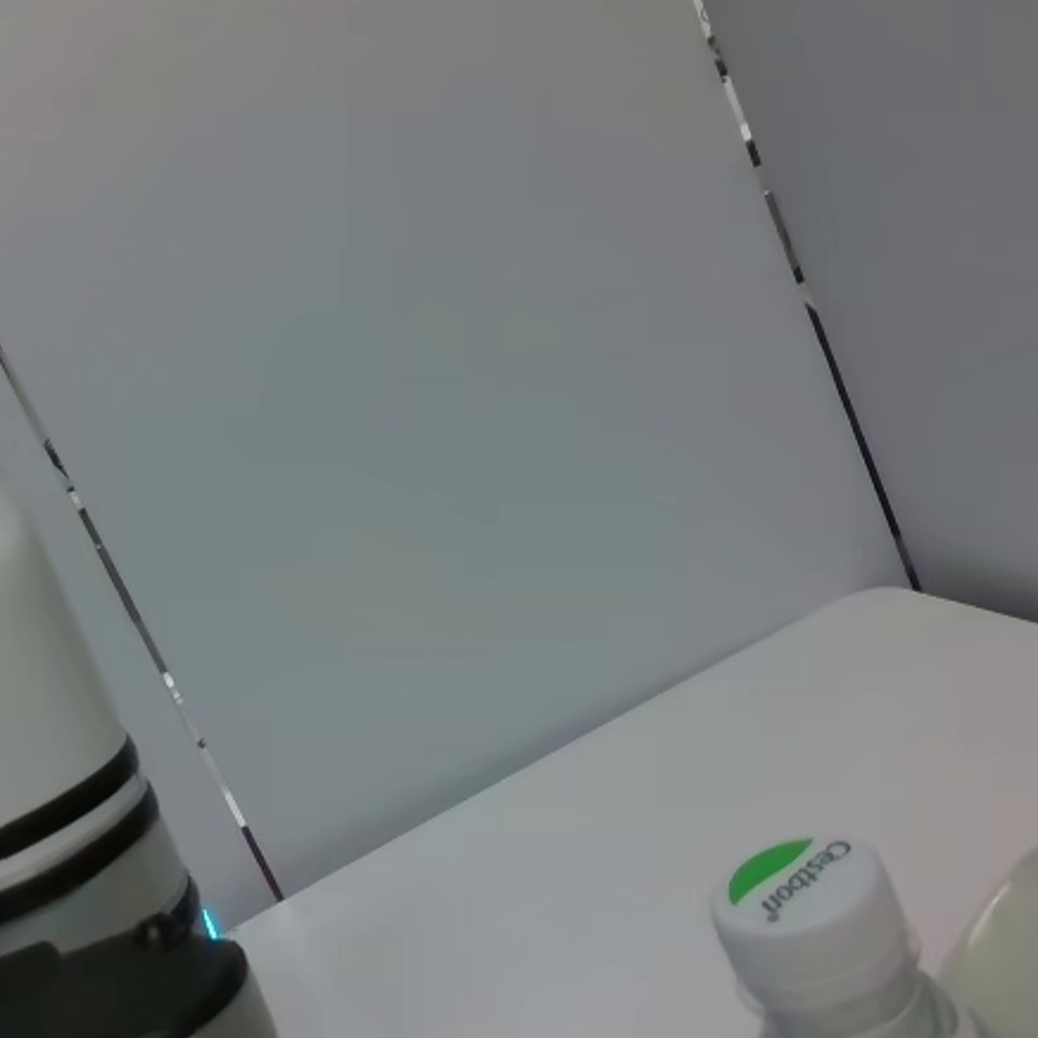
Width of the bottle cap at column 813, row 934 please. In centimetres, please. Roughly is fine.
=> Approximately 3 cm.
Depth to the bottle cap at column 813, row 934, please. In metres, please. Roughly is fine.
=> Approximately 0.25 m.
